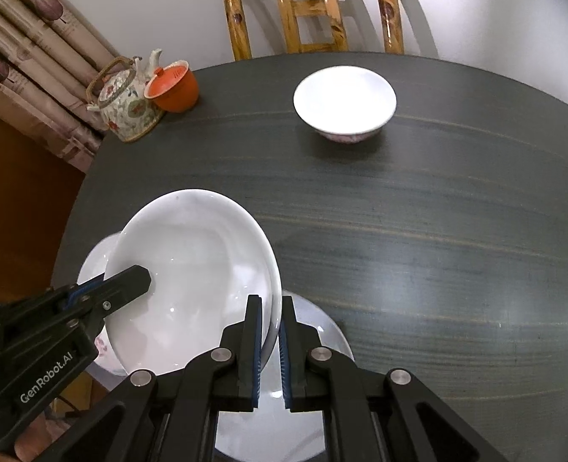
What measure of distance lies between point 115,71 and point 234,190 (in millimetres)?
801

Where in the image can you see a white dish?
(301,415)

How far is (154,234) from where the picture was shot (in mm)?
139

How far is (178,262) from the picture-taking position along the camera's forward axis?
14.7cm

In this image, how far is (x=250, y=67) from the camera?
0.396 meters

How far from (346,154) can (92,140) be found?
0.849 metres

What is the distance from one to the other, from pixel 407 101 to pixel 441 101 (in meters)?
0.053

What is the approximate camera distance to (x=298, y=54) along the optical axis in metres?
0.377

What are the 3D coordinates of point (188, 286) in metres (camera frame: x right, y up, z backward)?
(-0.058, -0.034, -0.149)

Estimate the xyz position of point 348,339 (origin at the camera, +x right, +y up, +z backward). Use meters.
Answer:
(0.061, -0.100, -0.222)

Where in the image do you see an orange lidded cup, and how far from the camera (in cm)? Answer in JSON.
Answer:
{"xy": [173, 85], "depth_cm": 32.6}

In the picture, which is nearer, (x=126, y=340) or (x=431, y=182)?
(x=126, y=340)

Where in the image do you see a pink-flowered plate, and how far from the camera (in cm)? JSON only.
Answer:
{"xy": [96, 258], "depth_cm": 29.0}

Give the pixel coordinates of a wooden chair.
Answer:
(310, 4)

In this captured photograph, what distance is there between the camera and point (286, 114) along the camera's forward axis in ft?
1.087

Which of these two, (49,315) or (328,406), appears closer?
(328,406)

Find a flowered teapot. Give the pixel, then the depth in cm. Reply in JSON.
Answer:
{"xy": [128, 106], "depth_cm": 35.1}

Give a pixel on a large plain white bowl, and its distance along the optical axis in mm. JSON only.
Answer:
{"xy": [191, 271], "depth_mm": 148}

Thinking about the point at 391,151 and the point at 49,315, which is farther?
the point at 391,151

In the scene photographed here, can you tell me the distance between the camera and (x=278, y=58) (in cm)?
38.5

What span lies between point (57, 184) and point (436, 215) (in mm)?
1142

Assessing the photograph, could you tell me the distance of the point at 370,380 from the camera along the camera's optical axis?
6.7cm

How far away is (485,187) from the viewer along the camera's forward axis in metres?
0.229
